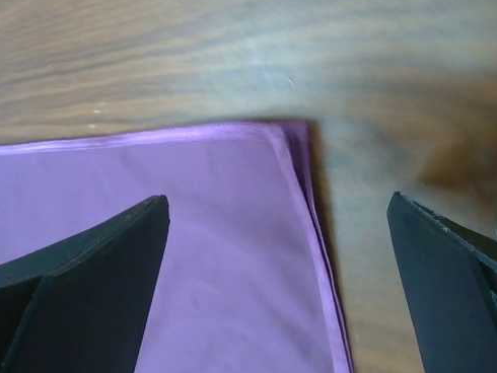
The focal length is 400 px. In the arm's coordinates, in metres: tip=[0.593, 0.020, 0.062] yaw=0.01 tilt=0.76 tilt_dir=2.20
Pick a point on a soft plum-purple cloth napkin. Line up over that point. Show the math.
Soft plum-purple cloth napkin: pixel (244, 317)
Going straight down, the gripper lands at: (319, 172)
Error right in the picture ~ -0.048 m
Error up in the picture ~ -0.102 m
Picture right, in the arm's axes = (cos(yaw), sin(yaw)) = (cos(0.01), sin(0.01)) = (1.000, 0.010)
Picture up, in the arm's axes = (-sin(yaw), cos(yaw)) = (-0.010, 1.000)
Move = error right * picture right + error up * picture up = -0.048 * (1.000, 0.010) + (-0.102) * (-0.010, 1.000) = (-0.047, -0.102) m
Target = tip + move = (0.593, 0.020) + (-0.047, -0.102) = (0.546, -0.082) m
Length of the move = sqrt((-0.047)**2 + (-0.102)**2) = 0.112 m
Lined up before the move (within 0.02 m)? 0.112 >= 0.02, so no
